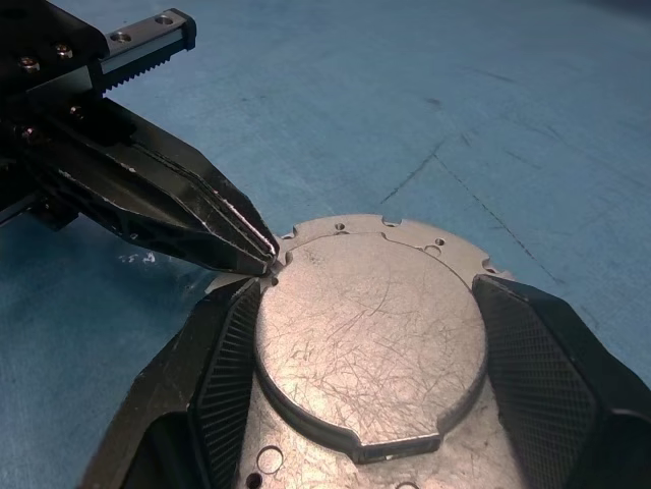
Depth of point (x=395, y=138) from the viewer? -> 222 mm
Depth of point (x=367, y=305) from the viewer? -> 99 mm
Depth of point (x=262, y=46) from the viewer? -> 291 mm
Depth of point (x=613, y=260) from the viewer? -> 167 mm
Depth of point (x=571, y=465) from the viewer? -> 64 mm
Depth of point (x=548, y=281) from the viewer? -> 159 mm
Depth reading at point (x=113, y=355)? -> 133 mm
